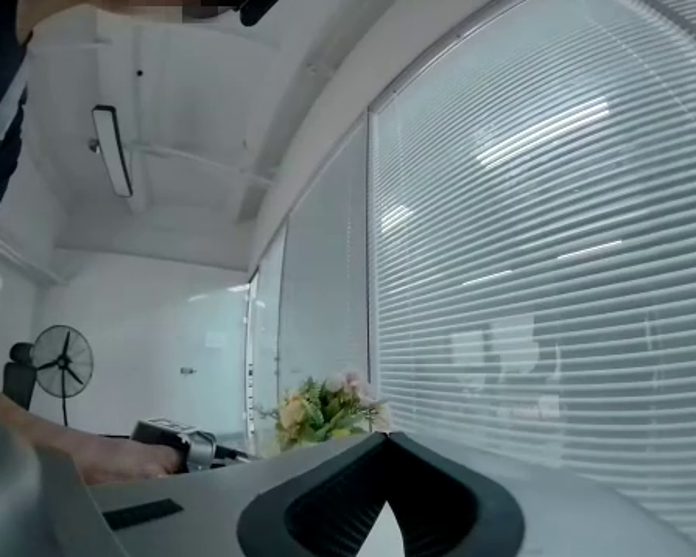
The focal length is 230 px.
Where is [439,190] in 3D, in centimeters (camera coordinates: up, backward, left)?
(24.3, -58.8, -23.7)

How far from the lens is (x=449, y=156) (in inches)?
22.77

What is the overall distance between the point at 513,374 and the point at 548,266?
0.211 meters

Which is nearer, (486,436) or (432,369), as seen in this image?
(486,436)

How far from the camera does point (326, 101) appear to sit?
5.559 ft

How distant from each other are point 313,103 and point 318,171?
3.818 feet

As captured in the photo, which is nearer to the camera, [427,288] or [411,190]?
[427,288]

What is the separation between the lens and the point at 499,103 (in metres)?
0.458

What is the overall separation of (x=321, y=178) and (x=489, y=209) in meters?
1.132

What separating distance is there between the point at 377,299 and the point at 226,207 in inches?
126.55

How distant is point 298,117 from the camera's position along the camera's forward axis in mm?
2142

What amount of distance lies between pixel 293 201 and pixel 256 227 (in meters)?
1.740

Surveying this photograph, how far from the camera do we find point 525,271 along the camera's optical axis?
14.12 inches

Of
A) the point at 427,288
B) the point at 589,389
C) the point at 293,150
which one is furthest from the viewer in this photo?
the point at 293,150

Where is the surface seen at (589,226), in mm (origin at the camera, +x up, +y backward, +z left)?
(105, -265, -389)

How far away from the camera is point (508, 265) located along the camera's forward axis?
0.392 metres

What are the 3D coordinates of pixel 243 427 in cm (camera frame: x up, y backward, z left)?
(-179.3, -256.7, 138.7)

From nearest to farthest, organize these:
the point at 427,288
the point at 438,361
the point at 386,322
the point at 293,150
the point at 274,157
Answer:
the point at 438,361 → the point at 427,288 → the point at 386,322 → the point at 293,150 → the point at 274,157

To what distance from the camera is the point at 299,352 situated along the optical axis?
3.963 feet

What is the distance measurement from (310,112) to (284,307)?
1.779 metres

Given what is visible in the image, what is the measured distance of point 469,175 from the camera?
20.13 inches

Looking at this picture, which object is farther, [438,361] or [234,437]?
[234,437]

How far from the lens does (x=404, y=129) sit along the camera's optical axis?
2.577ft
